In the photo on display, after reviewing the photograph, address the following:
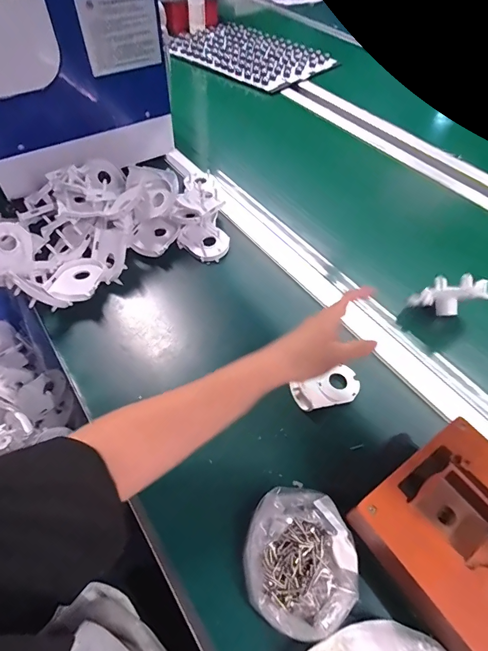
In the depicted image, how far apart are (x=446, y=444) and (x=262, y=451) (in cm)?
18.7

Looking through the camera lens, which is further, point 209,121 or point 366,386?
point 209,121

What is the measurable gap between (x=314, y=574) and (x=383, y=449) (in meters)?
0.153

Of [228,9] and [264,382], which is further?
[228,9]

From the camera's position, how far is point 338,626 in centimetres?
30.2

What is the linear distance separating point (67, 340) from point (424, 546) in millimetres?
461

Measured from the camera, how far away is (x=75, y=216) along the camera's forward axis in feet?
1.799

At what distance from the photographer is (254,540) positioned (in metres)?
0.340

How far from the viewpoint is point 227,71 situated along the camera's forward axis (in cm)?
102.0

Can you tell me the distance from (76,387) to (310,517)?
0.309 meters

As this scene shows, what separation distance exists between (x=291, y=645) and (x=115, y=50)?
0.765 meters

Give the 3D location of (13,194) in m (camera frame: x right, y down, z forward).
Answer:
(-0.385, -0.218, 0.618)

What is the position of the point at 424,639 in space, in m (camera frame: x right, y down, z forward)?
(0.145, 0.251, 0.296)

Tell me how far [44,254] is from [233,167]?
1.086m

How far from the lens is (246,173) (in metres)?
1.513

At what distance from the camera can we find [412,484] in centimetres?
34.6

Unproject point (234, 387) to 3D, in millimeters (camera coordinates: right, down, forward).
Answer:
(-9, 59, 352)

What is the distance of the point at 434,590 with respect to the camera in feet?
0.951

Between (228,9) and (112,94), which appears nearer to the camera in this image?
(112,94)

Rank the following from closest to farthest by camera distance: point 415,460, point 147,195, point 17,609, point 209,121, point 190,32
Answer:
point 17,609, point 415,460, point 147,195, point 190,32, point 209,121

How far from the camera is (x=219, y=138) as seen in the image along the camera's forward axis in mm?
1378

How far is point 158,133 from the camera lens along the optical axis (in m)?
0.691

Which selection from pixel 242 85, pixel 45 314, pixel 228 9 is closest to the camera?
pixel 45 314
